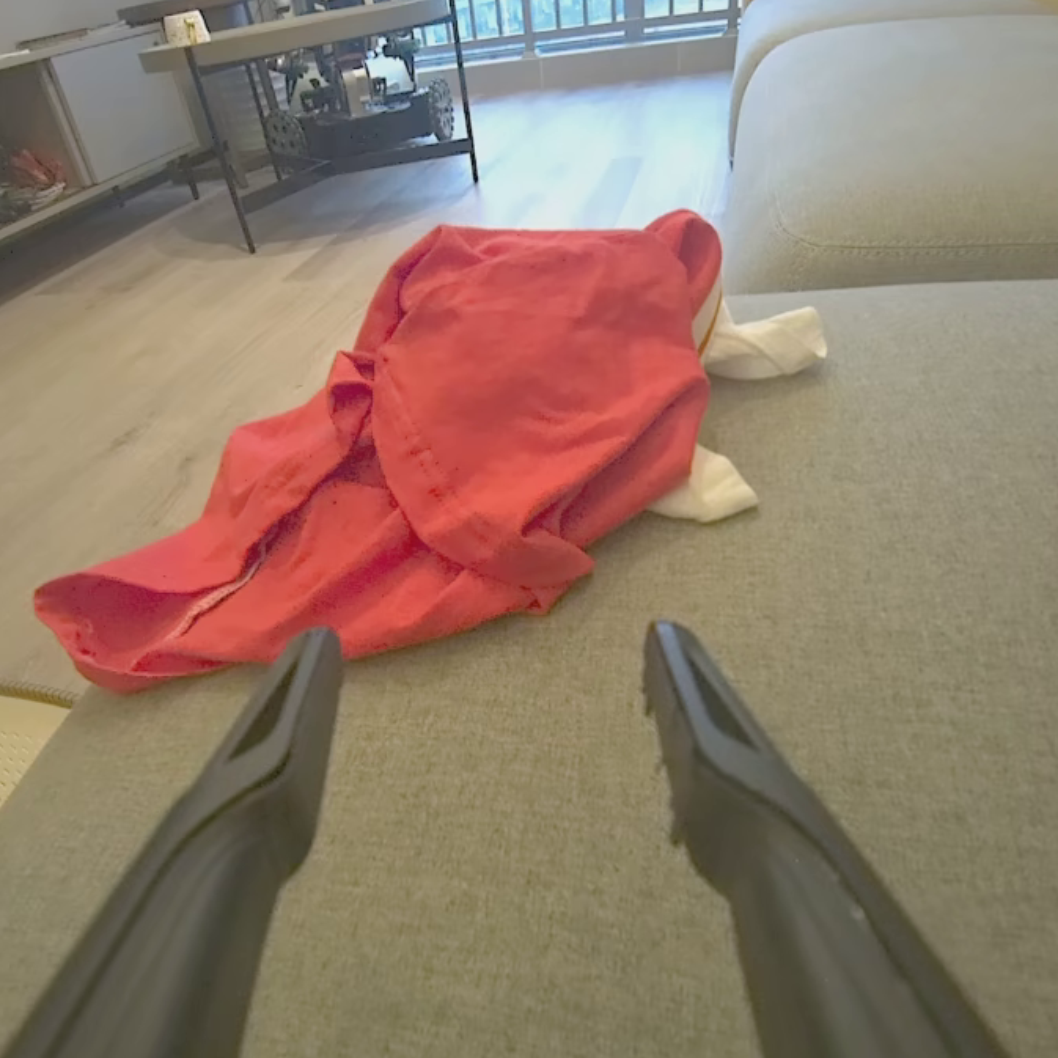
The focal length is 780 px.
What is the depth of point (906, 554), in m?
0.231
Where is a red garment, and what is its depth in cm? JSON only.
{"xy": [414, 503], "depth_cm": 25.3}
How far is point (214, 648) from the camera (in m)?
0.249
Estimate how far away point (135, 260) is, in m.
2.001
